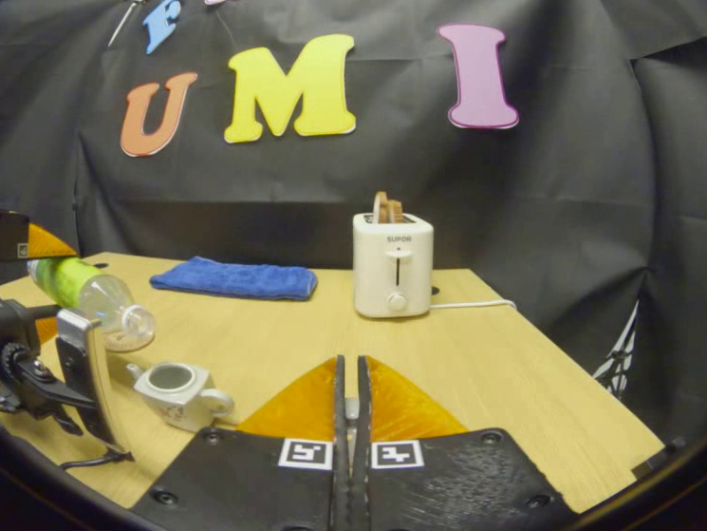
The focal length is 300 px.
[request] What's the minimum gripper opening that fits around the white toaster at [394, 245]? I need it in inches.
[reply] 4.9 inches
[request] Give an estimate of the distance between the blue cloth at [204, 276] and the white toaster at [394, 245]. I need it in inches.
[reply] 16.3 inches
[request] Tell me how far into the scene the blue cloth at [204, 276] sits, measured from the camera. I need it in inches.
[reply] 23.0 inches
